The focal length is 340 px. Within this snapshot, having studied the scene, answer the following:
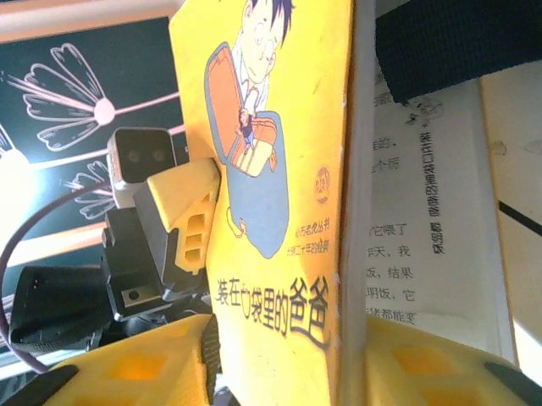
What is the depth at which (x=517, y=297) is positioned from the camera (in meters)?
0.13

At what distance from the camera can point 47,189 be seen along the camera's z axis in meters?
0.56

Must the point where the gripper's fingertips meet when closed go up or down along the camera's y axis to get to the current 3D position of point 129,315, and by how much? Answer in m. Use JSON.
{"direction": "down", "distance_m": 0.029}

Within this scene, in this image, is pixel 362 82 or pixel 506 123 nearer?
pixel 362 82

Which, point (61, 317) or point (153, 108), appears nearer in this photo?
point (61, 317)

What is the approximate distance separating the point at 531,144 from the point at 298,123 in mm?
80

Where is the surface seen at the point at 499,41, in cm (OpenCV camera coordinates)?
(6.9, -5.0, 10.0)

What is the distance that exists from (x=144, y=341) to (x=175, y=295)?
0.408ft

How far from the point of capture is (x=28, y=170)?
53.8 cm

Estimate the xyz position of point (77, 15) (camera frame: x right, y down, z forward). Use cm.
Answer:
(-26.4, -26.2, 45.3)

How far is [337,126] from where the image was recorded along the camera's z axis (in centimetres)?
7.6

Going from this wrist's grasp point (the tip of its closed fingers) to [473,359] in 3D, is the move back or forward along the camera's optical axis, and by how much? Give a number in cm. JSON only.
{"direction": "back", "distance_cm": 3.0}

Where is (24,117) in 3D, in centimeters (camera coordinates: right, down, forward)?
(-37.1, -13.4, 50.0)

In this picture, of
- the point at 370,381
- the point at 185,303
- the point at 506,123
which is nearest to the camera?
the point at 370,381

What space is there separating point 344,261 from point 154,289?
16.0cm

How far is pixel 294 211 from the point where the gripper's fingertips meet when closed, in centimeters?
3.4

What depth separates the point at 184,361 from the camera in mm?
64

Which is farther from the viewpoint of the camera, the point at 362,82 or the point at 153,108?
the point at 153,108

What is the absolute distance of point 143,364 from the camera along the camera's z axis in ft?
0.23

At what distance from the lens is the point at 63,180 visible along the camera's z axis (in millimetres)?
560

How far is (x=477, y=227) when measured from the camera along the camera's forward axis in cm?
13.0

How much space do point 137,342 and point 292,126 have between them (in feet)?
0.23

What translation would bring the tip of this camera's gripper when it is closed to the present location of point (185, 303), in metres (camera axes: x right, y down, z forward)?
(-0.059, 0.030, 0.129)

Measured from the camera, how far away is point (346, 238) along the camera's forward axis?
2.93 inches

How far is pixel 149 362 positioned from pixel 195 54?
0.523 ft

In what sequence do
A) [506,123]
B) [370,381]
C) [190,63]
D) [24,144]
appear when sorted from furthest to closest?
[24,144] → [190,63] → [506,123] → [370,381]

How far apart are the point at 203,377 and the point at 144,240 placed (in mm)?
151
